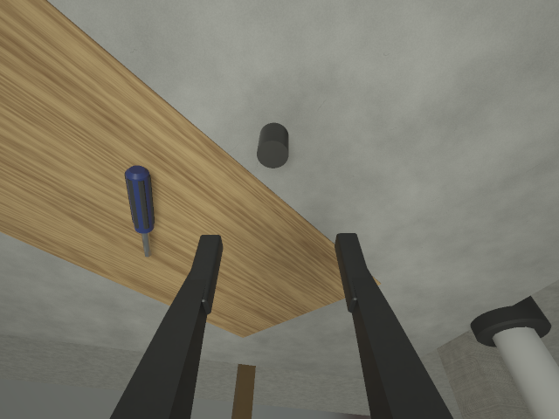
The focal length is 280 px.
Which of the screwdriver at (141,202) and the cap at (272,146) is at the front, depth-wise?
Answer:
the cap
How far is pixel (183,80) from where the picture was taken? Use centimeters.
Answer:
18.4cm
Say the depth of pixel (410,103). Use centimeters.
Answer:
19.0cm
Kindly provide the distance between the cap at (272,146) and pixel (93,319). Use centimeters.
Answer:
43.6cm
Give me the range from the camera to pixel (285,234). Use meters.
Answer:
0.283m
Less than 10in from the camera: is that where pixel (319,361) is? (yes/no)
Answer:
no
